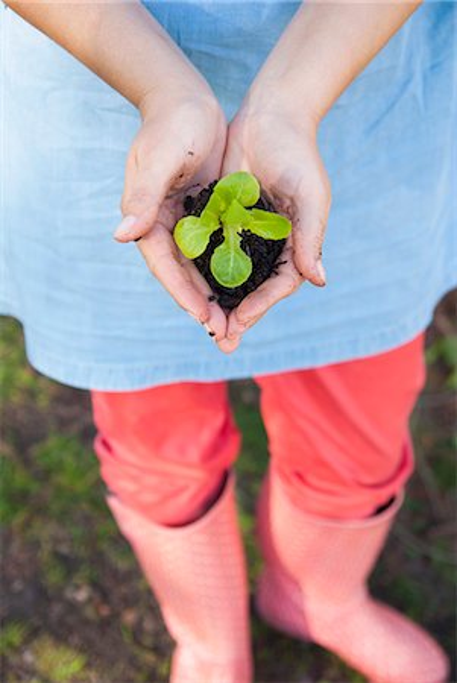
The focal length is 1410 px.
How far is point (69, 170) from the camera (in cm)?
95.0
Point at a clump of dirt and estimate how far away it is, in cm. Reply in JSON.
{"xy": [249, 246], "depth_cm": 88.9}
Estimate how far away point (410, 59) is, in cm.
95.3
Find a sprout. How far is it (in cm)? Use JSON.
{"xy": [231, 226], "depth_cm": 88.0}
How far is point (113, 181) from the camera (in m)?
0.948
